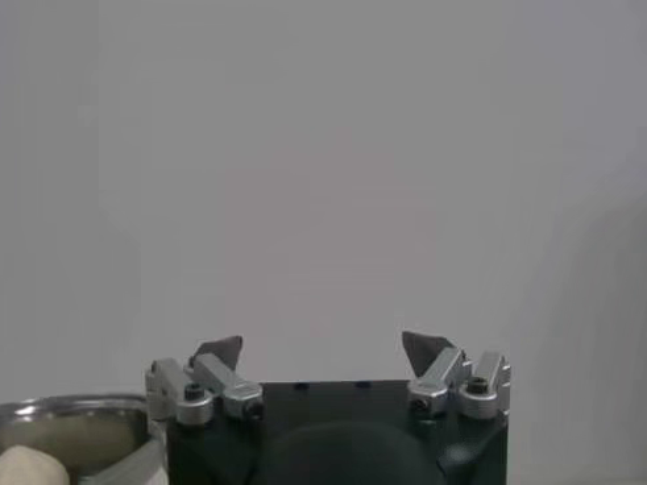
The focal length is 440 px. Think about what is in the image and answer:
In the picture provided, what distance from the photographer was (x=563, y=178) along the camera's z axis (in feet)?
1.81

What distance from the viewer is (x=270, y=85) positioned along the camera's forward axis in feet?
1.97

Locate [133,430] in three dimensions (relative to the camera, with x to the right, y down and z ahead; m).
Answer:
(-0.164, 0.162, 0.366)

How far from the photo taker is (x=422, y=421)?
150 millimetres

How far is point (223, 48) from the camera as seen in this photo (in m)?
0.61

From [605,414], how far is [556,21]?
49.6 cm

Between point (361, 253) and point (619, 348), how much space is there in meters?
0.34

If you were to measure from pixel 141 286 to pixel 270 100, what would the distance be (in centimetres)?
31.8

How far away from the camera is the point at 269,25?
60.3cm

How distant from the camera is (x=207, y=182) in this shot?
1.987 ft

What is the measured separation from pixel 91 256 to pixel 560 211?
63.6cm

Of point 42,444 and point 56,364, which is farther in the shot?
point 56,364

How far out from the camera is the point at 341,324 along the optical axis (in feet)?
1.90

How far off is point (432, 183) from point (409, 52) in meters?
0.17

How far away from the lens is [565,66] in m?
0.55

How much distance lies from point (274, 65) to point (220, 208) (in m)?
0.21

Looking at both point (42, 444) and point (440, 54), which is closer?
point (42, 444)

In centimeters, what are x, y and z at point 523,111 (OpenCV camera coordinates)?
(25.2, -16.5, 55.4)

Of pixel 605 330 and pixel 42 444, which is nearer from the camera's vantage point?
pixel 42 444

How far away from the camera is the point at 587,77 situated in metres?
0.55

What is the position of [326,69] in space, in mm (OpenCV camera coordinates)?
(3, -231, 584)
